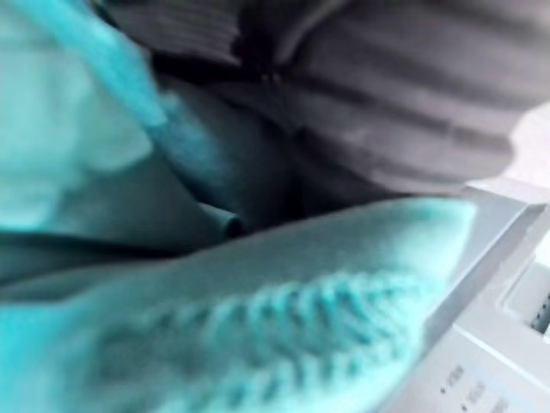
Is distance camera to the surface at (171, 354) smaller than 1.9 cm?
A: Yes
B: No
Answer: B: No
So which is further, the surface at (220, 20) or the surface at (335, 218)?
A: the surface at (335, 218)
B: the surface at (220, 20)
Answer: B: the surface at (220, 20)
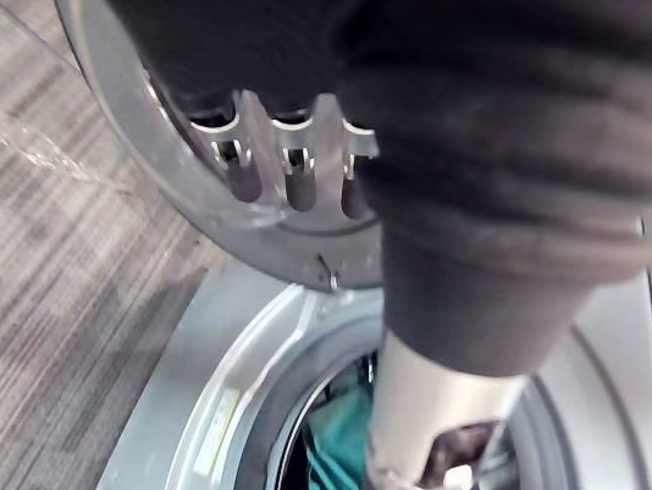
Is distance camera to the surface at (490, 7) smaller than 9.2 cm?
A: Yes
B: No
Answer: A: Yes
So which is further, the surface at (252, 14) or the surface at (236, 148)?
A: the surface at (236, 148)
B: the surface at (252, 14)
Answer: A: the surface at (236, 148)
